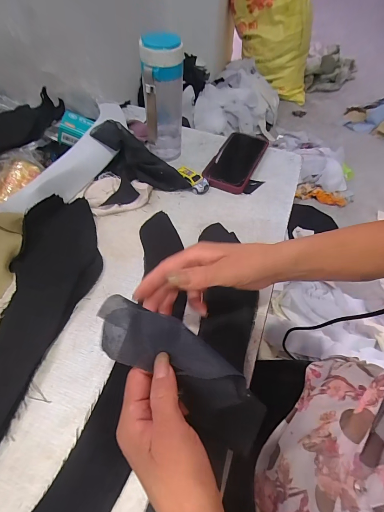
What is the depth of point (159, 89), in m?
0.451
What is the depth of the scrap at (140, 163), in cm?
50.2
